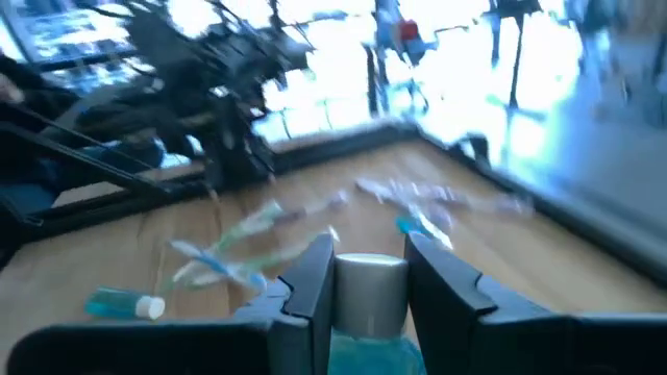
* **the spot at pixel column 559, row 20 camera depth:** 3.39 m
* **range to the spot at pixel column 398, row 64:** 3.20 m
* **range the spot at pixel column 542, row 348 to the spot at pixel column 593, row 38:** 4.42 m
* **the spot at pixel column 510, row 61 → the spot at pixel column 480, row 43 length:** 0.35 m
